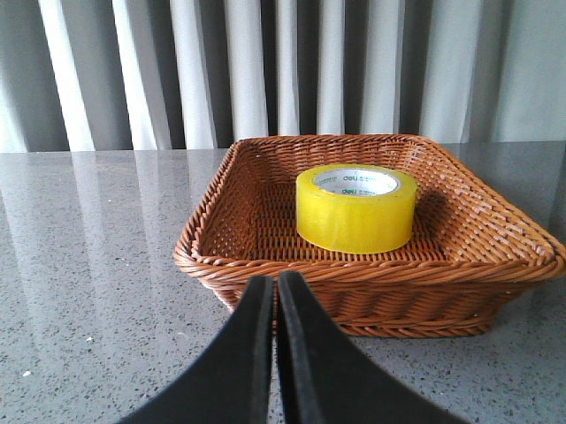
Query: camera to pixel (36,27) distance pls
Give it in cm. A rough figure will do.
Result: Approximately 72 centimeters.
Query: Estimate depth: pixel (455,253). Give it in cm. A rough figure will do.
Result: Pixel (455,253) sits about 37 centimeters away.
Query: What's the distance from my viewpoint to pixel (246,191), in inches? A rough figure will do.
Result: 18 inches, roughly.
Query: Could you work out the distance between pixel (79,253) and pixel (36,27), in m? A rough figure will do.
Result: Just about 0.50 meters.
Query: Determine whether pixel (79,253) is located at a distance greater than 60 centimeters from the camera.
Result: No
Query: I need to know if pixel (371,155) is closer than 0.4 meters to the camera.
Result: No
